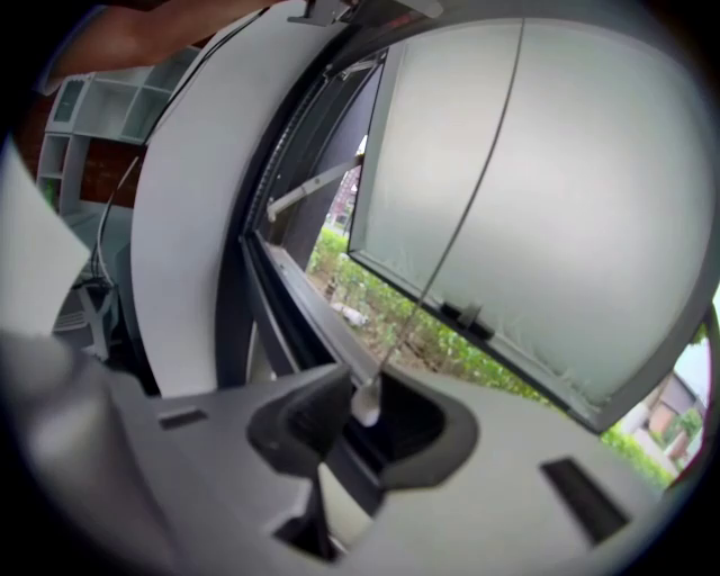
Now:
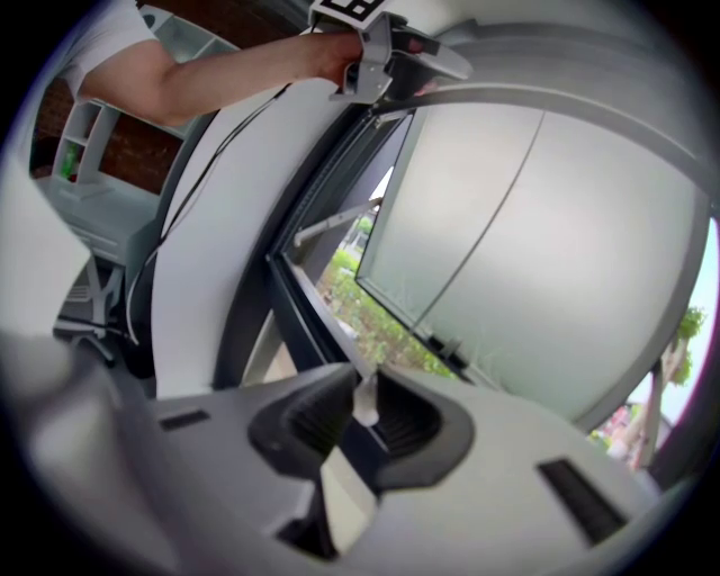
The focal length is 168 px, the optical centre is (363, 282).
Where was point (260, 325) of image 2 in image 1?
[251, 318]
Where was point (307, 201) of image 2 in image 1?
[274, 166]
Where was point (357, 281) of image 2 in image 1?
[351, 256]
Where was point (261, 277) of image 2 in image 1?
[238, 262]
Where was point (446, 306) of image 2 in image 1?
[456, 266]
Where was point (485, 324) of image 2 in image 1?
[507, 281]
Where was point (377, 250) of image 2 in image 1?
[367, 216]
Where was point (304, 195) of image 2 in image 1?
[269, 159]
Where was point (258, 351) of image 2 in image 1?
[255, 347]
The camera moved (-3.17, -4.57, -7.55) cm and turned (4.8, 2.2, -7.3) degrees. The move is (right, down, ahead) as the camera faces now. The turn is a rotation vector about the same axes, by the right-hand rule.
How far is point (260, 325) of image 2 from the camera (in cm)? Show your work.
Same point in image 1: (251, 318)
Lens distortion: too large to triangulate
Depth ≈ 53.2 cm
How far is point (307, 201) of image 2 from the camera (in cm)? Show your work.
Same point in image 1: (274, 166)
Lens distortion: too large to triangulate
Depth ≈ 38.1 cm
